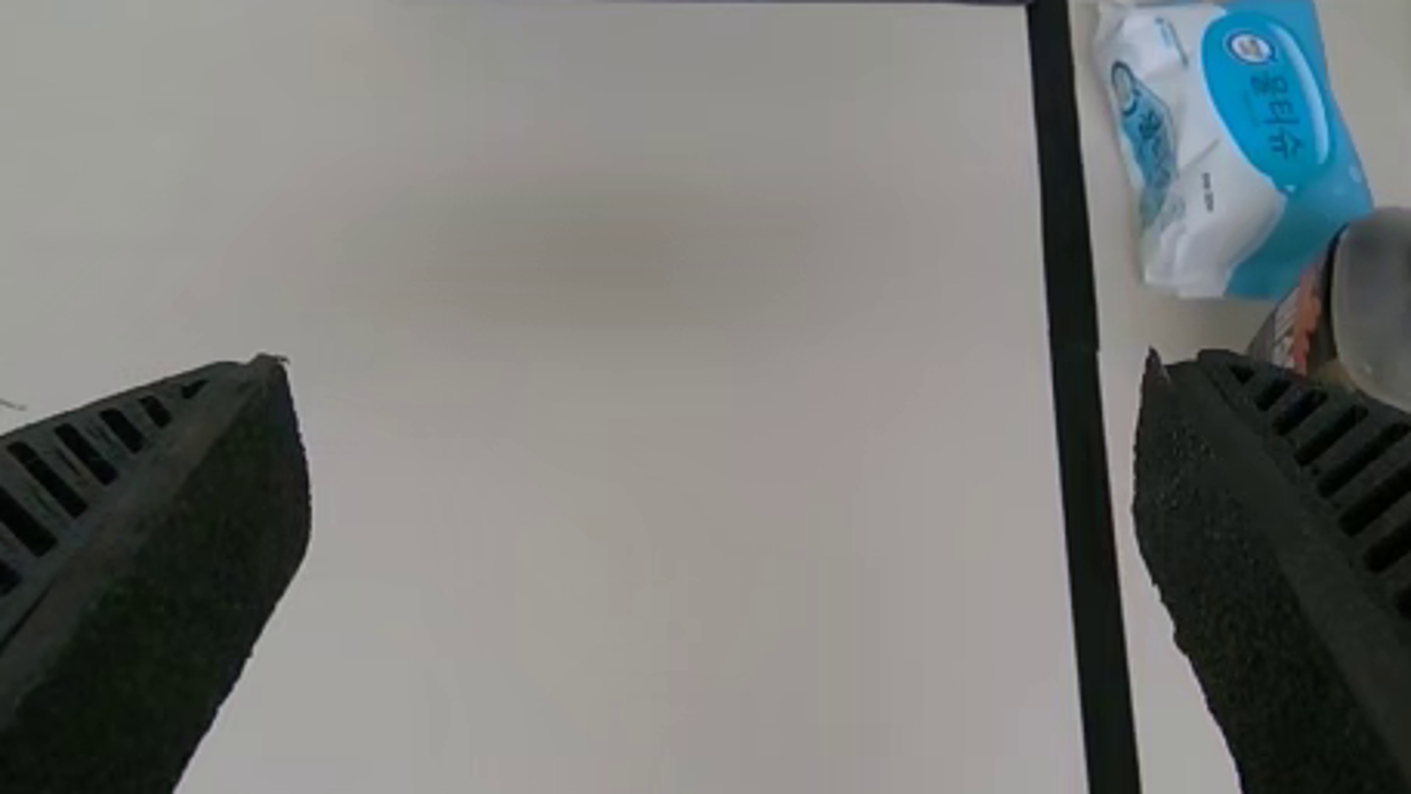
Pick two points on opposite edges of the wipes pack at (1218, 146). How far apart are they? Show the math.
Physical span ~ 8.3 cm
Endpoints: (1125, 167), (1342, 119)
Apparent span = sqrt((1342 - 1125)**2 + (167 - 119)**2) = 222 px
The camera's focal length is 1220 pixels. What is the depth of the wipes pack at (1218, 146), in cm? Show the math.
Distance = focal length * physical span / apparent span = 1220 * 8.3 / 222 = 45.6 cm
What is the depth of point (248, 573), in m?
0.099
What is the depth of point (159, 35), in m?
0.522
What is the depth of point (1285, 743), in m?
0.081
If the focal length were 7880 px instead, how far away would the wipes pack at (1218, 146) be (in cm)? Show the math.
Distance = focal length * physical span / apparent span = 7880 * 8.3 / 222 = 294.6 cm
